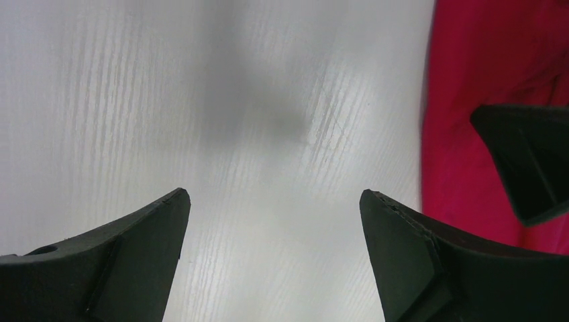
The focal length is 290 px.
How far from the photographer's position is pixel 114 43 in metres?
0.15

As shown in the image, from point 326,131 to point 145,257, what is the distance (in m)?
0.13

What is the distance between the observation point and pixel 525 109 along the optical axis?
0.534ft

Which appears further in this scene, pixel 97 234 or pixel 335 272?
pixel 335 272

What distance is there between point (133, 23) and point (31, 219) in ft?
0.45

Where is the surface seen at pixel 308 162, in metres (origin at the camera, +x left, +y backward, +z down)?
(-0.016, -0.197, 0.001)

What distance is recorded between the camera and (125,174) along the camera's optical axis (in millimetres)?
176

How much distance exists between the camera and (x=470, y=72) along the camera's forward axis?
187mm

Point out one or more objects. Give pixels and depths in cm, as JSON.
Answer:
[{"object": "table", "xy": [200, 100], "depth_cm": 16.7}]

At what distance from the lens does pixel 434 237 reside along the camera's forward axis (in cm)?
8.4

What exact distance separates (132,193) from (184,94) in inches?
2.85

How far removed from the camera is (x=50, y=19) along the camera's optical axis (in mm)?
138

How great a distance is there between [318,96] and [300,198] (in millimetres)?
72

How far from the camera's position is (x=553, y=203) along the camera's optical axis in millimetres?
147

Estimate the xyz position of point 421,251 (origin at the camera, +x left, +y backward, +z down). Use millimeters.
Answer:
(-42, -88, 27)

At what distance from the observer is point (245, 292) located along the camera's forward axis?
0.769ft

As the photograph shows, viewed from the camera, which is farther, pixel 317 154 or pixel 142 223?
pixel 317 154

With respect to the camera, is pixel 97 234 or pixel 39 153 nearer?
pixel 97 234
